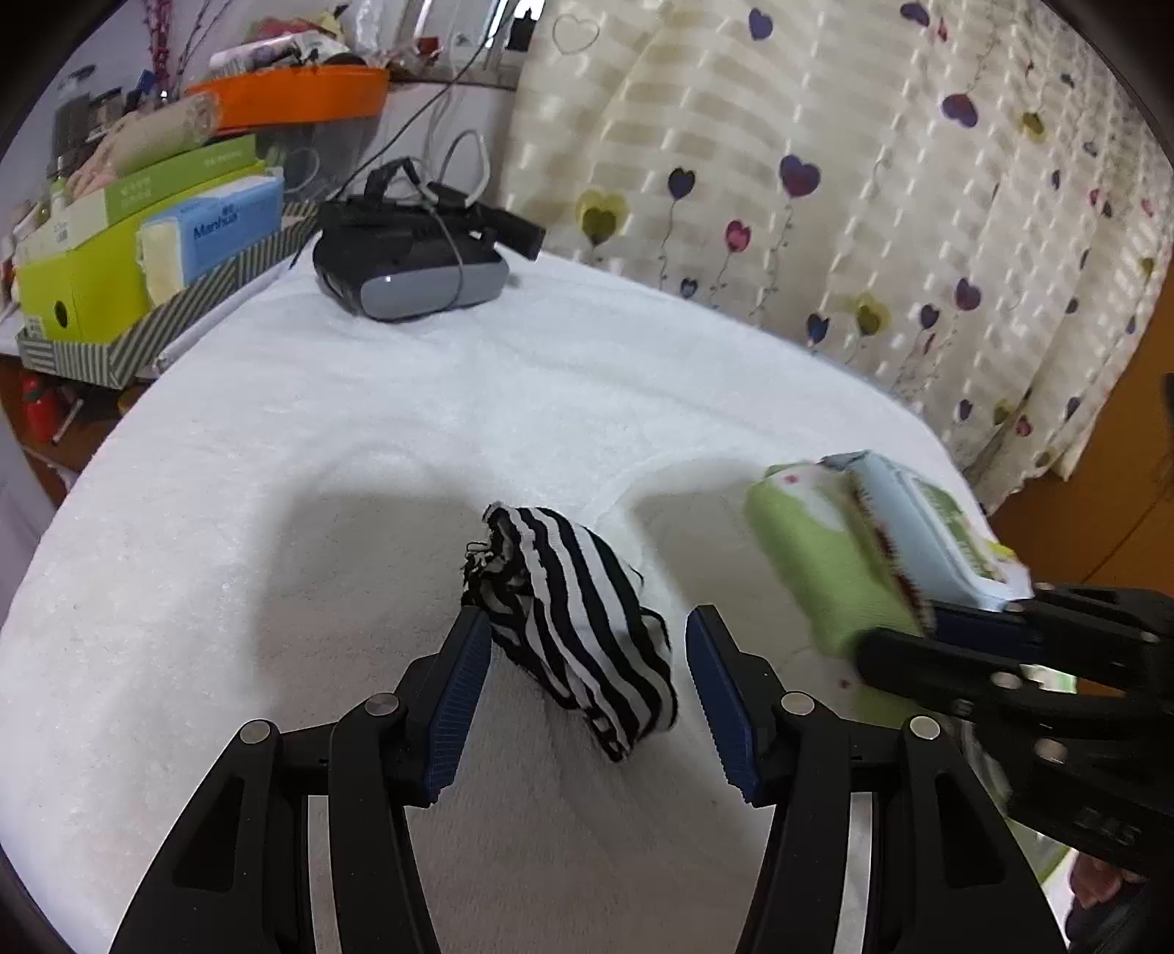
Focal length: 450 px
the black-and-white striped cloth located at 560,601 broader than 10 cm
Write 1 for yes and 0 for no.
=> 0
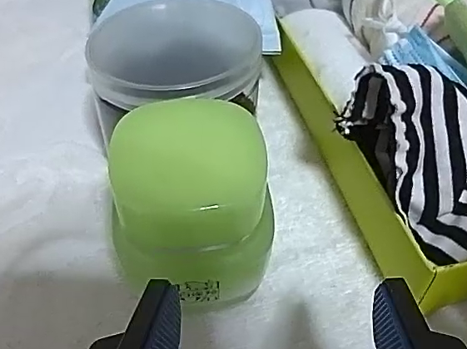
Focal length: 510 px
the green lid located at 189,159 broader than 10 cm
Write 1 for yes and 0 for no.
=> 0
